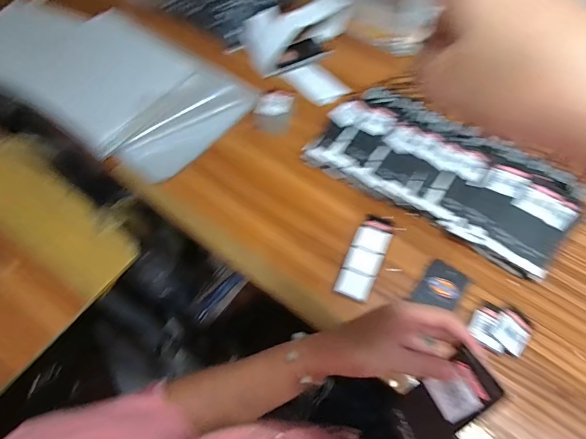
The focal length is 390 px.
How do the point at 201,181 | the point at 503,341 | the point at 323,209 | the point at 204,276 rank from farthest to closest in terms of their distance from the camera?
the point at 204,276, the point at 323,209, the point at 201,181, the point at 503,341

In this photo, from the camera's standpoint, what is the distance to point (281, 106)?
23.34 inches

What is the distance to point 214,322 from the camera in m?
1.367

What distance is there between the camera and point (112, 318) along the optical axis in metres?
1.212

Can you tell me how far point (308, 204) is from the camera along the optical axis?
23.48 inches

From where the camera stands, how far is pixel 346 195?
0.618 m

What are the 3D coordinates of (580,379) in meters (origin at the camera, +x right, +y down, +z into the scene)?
(0.315, 0.176, 0.422)

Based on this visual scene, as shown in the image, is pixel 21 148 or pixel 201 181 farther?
pixel 21 148

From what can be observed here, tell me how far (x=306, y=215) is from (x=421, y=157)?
0.187 meters

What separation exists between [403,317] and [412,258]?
0.585 ft

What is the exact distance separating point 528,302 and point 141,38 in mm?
893

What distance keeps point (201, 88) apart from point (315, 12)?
0.801 feet

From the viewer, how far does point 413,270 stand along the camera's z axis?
48.5 cm

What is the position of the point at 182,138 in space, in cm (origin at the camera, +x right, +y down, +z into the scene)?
(-18.0, -13.3, 62.7)

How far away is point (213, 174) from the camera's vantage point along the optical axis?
1.763 feet

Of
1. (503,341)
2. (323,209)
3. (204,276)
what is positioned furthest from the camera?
(204,276)

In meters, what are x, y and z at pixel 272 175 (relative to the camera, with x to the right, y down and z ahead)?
(-0.031, -0.066, 0.575)

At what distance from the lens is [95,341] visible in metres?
1.203

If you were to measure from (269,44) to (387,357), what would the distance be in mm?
566

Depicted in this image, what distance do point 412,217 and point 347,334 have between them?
252 millimetres

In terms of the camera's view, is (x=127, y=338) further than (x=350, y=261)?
Yes

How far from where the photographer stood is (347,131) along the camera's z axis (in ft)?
1.871

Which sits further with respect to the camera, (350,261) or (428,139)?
(428,139)
